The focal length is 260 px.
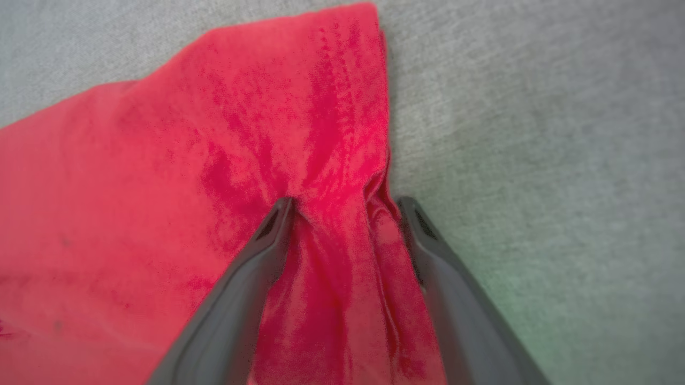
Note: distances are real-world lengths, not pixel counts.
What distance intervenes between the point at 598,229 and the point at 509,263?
28mm

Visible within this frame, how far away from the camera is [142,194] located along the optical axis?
115 mm

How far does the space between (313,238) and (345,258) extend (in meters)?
0.015

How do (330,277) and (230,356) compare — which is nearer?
(230,356)

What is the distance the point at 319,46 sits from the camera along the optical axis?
88mm

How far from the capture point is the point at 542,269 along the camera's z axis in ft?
0.271

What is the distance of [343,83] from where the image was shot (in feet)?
0.295

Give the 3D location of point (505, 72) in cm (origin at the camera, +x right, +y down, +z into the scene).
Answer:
(5.2, -3.7, 8.1)

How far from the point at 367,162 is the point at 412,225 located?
0.026 metres

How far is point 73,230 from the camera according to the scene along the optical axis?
0.435 feet

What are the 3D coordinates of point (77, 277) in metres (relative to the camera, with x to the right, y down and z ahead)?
(-0.146, 0.049, 0.139)

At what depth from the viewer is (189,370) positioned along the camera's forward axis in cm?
5.3

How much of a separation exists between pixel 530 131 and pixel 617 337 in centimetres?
7.2

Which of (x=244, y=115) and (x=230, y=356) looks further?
(x=244, y=115)

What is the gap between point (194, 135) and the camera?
0.106 metres

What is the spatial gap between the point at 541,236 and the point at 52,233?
0.773ft

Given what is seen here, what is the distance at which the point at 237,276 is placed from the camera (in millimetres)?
71

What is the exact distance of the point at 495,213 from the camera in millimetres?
85

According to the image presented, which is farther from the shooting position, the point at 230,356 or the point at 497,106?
the point at 497,106

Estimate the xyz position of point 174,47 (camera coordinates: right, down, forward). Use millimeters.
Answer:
(-74, -63, 114)

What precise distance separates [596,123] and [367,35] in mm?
76
